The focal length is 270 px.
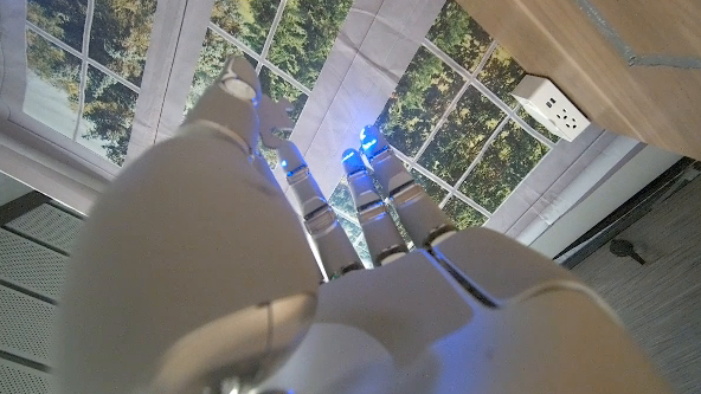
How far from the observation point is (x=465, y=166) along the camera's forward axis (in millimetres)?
629

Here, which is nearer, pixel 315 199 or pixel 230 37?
pixel 315 199

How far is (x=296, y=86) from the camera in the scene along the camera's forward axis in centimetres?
55.8

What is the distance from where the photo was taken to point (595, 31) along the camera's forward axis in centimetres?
31.0

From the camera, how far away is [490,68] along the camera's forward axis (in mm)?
550

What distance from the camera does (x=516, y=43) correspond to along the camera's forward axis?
18.66 inches

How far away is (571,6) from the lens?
0.302 meters

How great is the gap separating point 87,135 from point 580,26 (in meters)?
0.939

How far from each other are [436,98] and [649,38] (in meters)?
0.325

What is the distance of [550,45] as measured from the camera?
0.404m

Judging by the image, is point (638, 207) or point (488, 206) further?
point (638, 207)

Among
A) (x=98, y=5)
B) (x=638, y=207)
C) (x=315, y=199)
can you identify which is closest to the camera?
(x=315, y=199)

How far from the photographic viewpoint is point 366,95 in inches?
22.19

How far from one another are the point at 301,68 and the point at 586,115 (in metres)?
0.564

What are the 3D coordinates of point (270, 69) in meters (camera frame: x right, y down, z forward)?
(-0.165, -0.241, 0.546)

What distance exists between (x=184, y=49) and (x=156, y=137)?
202mm

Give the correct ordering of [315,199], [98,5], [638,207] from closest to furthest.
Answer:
[315,199]
[98,5]
[638,207]

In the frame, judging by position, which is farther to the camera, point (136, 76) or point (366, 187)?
point (136, 76)

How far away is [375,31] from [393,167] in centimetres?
46.5

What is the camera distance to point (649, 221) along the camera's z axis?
1.301m

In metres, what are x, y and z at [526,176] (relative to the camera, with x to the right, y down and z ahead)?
(0.415, -0.043, 0.641)

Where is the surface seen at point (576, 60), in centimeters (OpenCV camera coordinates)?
(31.8, -17.6, 38.7)

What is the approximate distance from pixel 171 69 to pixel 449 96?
0.586 meters
